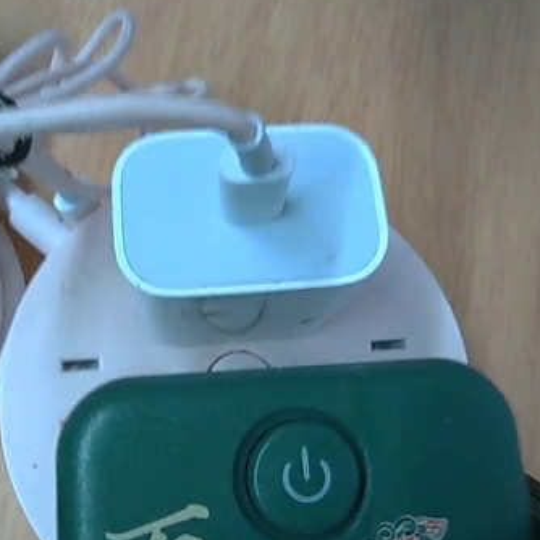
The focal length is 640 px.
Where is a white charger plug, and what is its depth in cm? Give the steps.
Position in the image: (228, 251)
Edges: (113, 241), (386, 226)
Size in pixels = √((386 - 113)² + (241 - 226)²) = 273 px
Physical size ≈ 4.2 cm
Depth = focal length · physical size / size in pixels = 640 · 4.2 / 273 = 9.8 cm
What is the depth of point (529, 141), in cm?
18.3
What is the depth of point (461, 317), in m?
0.17
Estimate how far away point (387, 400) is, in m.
0.07
